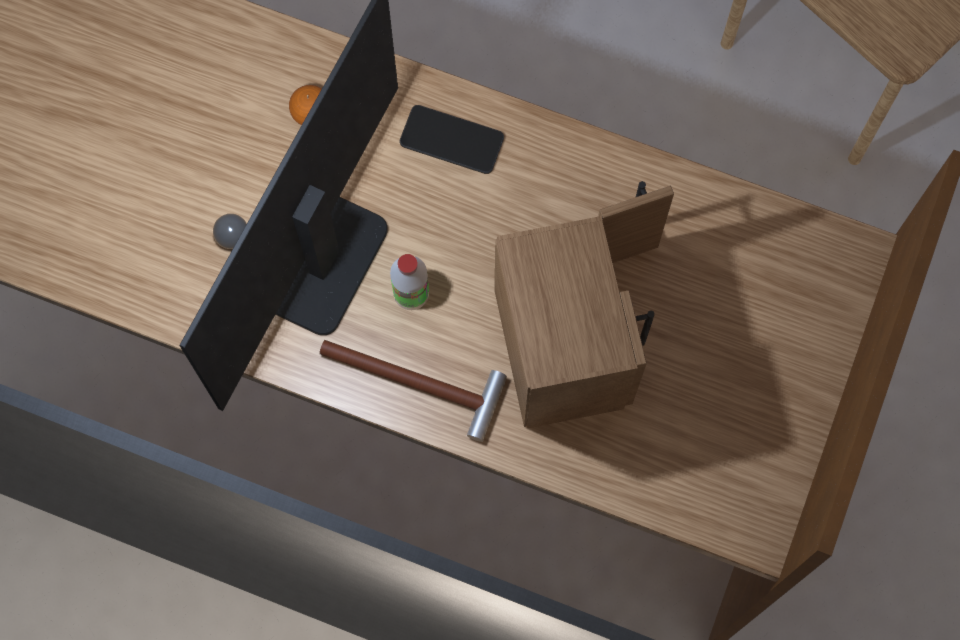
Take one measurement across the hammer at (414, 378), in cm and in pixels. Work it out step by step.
Actual size: about 28.8 cm
Opposite edges: (322, 344), (494, 408)
Apparent size = sqrt((494 - 322)^2 + (408 - 344)^2) = 184 px
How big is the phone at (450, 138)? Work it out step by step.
Actual size: about 15.7 cm
Opposite edges: (405, 124), (497, 153)
Apparent size = sqrt((497 - 405)^2 + (153 - 124)^2) = 96 px
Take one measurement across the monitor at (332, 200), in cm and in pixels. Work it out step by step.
Actual size: about 59.4 cm
Opposite edges: (218, 408), (397, 85)
Apparent size = sqrt((397 - 218)^2 + (408 - 85)^2) = 369 px
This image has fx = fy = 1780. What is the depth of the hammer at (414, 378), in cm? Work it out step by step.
Depth = focal length * actual size / apparent size = 1780 * 28.8 / 184 = 278.6 cm
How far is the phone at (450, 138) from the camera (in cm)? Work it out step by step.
Depth = focal length * actual size / apparent size = 1780 * 15.7 / 96 = 291.1 cm
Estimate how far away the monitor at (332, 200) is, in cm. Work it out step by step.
Depth = focal length * actual size / apparent size = 1780 * 59.4 / 369 = 286.5 cm
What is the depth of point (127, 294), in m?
2.842
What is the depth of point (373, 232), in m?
2.860
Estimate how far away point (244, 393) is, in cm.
371.4
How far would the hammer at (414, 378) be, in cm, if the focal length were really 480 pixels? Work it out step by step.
Depth = focal length * actual size / apparent size = 480 * 28.8 / 184 = 75.1 cm
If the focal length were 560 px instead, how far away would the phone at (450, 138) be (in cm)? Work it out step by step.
Depth = focal length * actual size / apparent size = 560 * 15.7 / 96 = 91.6 cm
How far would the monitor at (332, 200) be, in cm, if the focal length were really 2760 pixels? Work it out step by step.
Depth = focal length * actual size / apparent size = 2760 * 59.4 / 369 = 444.3 cm
